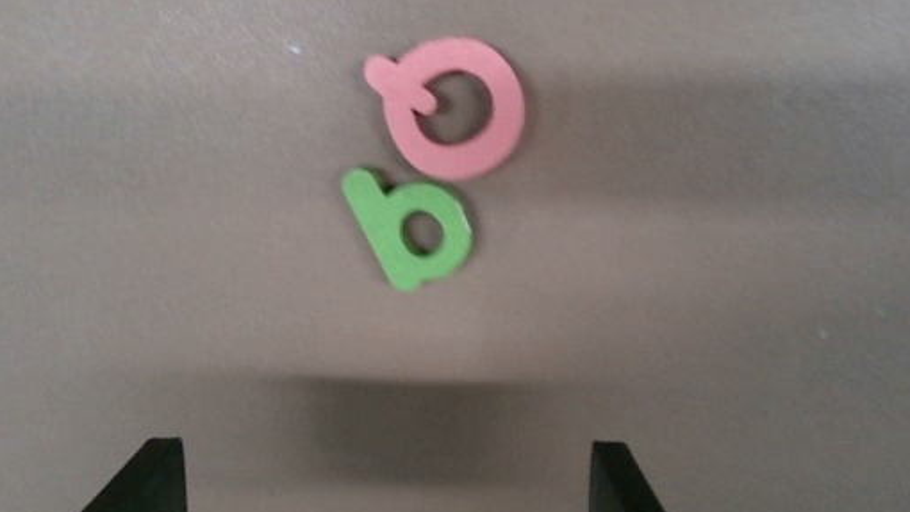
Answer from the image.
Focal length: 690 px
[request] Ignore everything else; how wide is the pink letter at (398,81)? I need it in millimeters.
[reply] 32 mm
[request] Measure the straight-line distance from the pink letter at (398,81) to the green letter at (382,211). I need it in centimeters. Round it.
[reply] 3 cm
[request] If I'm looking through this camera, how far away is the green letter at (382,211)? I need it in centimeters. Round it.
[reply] 17 cm
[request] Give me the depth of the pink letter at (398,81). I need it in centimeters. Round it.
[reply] 16 cm
